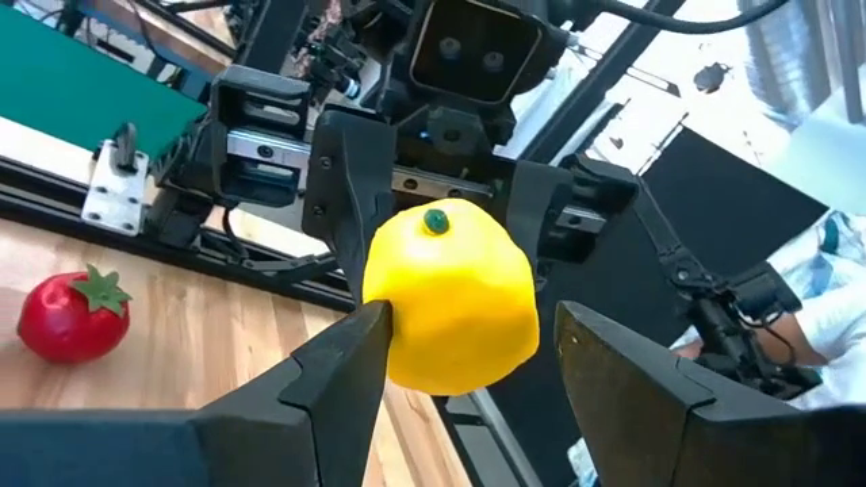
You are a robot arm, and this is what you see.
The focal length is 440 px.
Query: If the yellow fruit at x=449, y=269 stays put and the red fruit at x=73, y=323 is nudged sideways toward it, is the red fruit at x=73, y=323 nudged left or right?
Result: Right
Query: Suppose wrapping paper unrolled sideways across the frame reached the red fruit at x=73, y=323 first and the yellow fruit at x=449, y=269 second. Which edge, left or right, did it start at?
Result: Left
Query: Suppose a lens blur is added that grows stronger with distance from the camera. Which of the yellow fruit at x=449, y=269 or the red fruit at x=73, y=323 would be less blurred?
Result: The yellow fruit
